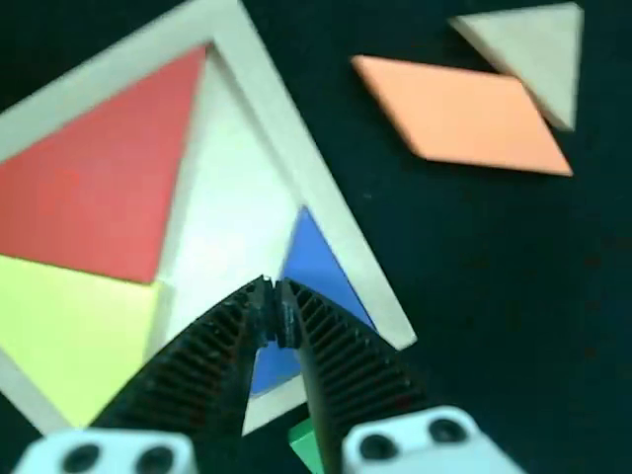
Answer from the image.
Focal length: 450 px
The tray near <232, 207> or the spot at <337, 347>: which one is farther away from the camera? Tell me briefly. The tray near <232, 207>.
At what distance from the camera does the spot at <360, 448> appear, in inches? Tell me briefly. Maybe 2.9 in.
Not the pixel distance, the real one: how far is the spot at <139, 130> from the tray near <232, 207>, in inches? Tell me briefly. Close to 1.4 in.
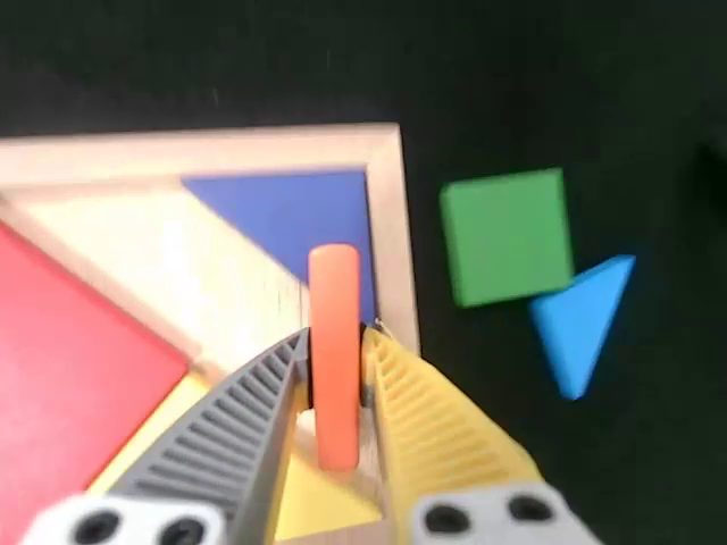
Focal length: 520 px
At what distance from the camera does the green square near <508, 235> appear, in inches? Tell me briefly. Maybe 5.9 in.
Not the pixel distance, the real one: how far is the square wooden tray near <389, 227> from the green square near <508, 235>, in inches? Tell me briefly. Close to 1.4 in.
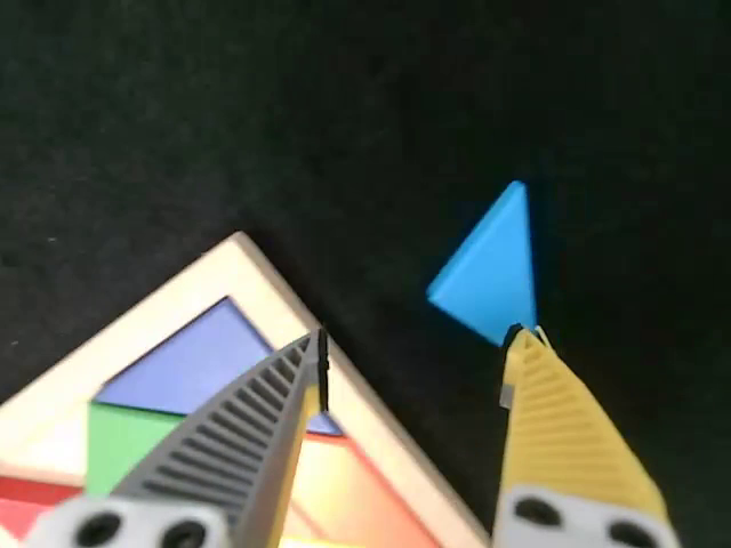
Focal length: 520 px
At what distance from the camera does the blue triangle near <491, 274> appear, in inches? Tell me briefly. Maybe 4.9 in.
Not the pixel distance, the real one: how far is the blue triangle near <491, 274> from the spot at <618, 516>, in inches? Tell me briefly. Close to 2.5 in.
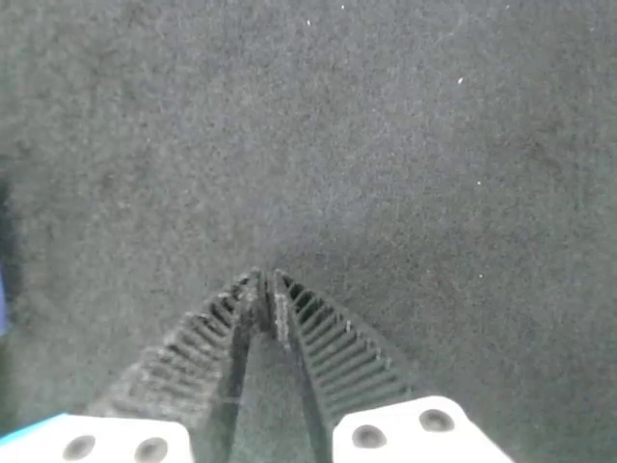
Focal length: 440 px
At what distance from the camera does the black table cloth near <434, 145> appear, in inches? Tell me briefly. Maybe 5.1 in.
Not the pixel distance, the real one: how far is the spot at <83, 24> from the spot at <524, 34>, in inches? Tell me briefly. Close to 5.0 in.
